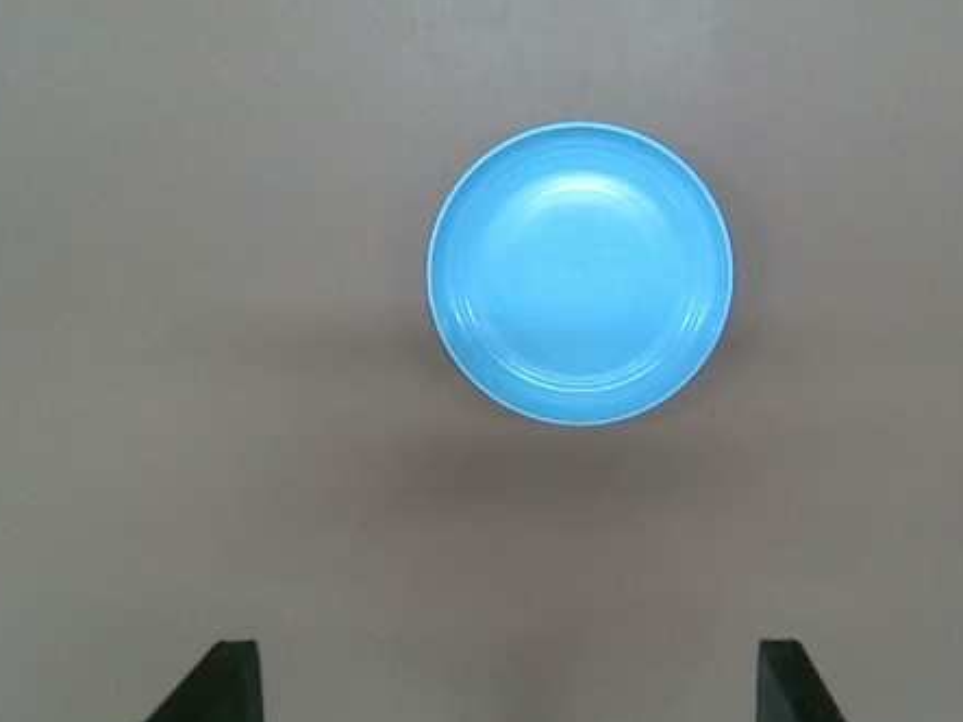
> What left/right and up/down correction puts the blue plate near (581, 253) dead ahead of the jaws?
0.020 m right and 0.084 m up.
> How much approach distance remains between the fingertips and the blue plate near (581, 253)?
Approx. 0.403 m.
